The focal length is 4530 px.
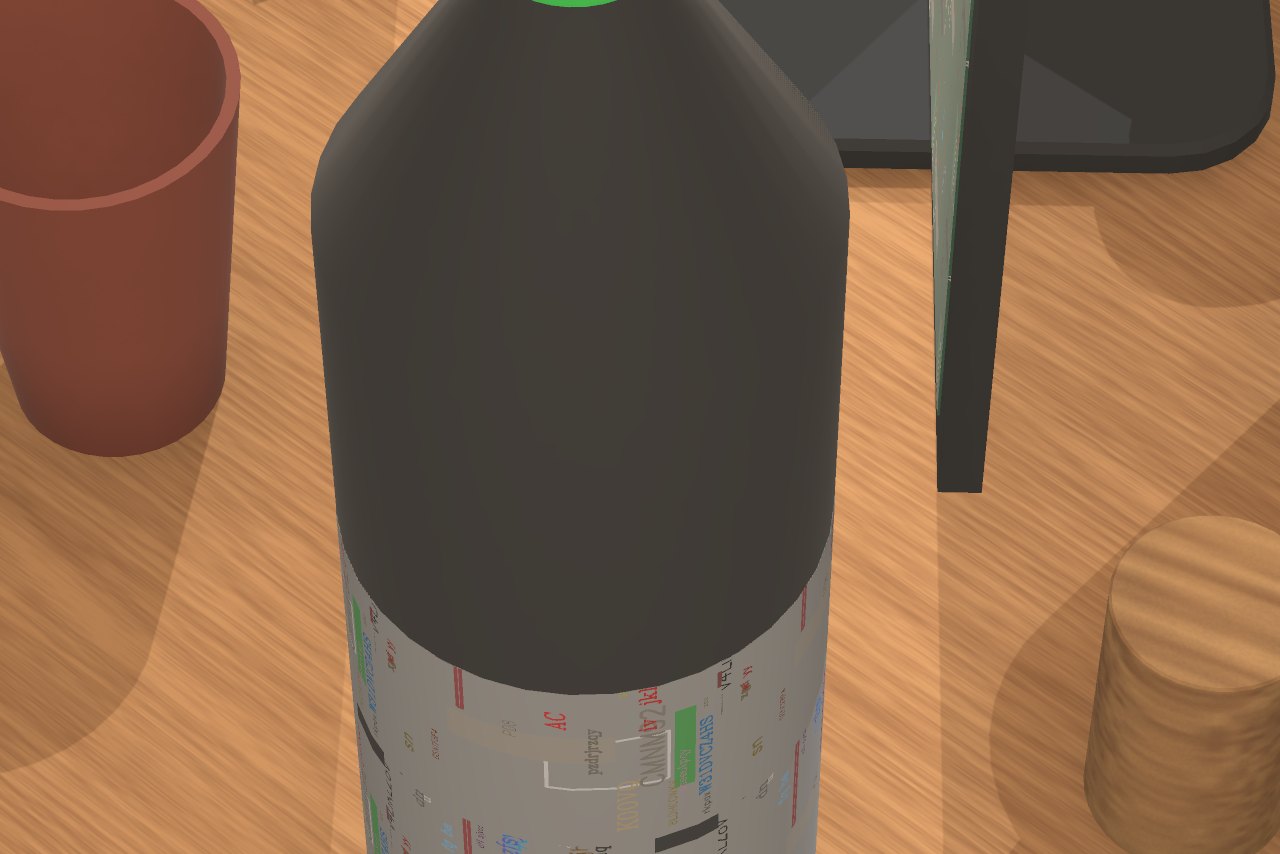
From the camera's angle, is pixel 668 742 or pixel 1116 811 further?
pixel 1116 811

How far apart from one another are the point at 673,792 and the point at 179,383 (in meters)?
0.224

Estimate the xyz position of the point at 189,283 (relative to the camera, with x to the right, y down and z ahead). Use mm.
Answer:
(-95, -30, 956)

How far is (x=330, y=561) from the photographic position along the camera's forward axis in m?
0.982

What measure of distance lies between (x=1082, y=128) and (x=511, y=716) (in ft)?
1.033

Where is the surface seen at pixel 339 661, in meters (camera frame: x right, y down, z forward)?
(-0.064, 0.050, 0.966)

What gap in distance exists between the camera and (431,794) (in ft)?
2.675

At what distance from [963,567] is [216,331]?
0.558 feet

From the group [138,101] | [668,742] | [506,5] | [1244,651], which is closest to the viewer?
[506,5]

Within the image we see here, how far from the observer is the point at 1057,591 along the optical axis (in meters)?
0.977

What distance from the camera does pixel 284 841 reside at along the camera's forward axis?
3.077ft

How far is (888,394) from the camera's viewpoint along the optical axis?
3.313ft

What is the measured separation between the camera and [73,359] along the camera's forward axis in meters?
0.966

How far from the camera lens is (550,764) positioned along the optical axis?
0.790m

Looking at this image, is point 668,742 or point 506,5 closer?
point 506,5

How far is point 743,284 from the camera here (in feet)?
2.337

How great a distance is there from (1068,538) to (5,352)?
23.4cm

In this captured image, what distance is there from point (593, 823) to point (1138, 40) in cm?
32.8

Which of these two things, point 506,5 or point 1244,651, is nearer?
point 506,5

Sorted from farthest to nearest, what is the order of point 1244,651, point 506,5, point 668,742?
point 1244,651, point 668,742, point 506,5

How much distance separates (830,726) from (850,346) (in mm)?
103

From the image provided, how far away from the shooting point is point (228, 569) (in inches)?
38.60

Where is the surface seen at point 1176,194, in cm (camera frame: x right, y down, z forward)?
(12.4, -5.4, 104.6)
